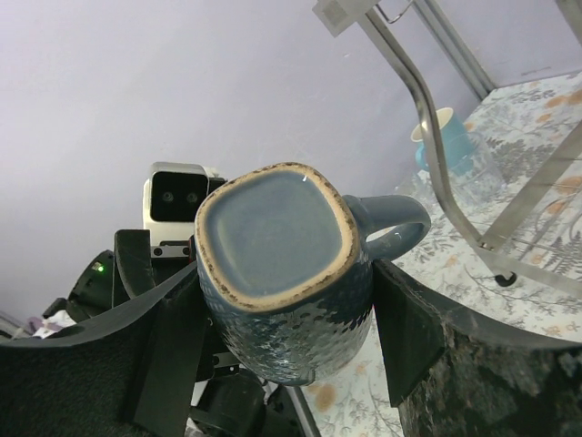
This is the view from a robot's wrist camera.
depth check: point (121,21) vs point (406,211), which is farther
Point (121,21).
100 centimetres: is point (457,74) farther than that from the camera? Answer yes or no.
No.
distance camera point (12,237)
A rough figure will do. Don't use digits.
Sixty-five centimetres.
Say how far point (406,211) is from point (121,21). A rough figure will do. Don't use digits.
Sixty-eight centimetres.
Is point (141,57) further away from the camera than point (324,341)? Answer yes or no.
Yes.
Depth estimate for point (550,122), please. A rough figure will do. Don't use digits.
Fifty-six centimetres.
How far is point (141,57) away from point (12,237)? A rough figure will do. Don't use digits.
Forty centimetres.
